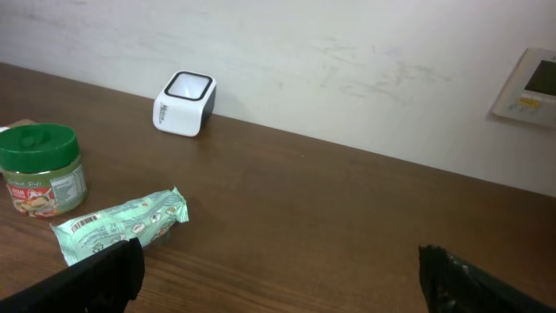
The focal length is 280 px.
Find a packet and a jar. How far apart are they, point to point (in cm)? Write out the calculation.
Packet: pixel (142, 218), depth ≈ 28.6 cm
Jar: pixel (41, 168), depth ≈ 27.6 cm
Gap in the image plane ≈ 10.9 cm
Depth gap = 28.6 - 27.6 = 1.0 cm
Total distance = √(gap in the image plane² + depth gap²) = √(10.9² + 1.0²) = 10.9 cm
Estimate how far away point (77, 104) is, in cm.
56.1
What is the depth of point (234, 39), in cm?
57.4
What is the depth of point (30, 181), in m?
0.28
